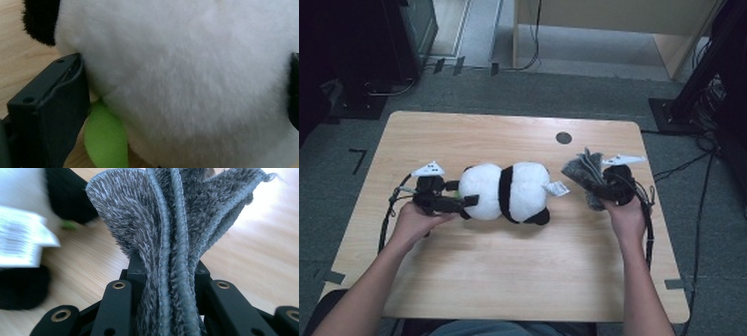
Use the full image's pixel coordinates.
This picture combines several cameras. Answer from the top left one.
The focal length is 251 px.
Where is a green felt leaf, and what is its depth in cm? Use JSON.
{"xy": [108, 147], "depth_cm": 8.7}
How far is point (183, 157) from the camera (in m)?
0.094
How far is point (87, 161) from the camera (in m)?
0.136
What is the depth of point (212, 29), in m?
0.088
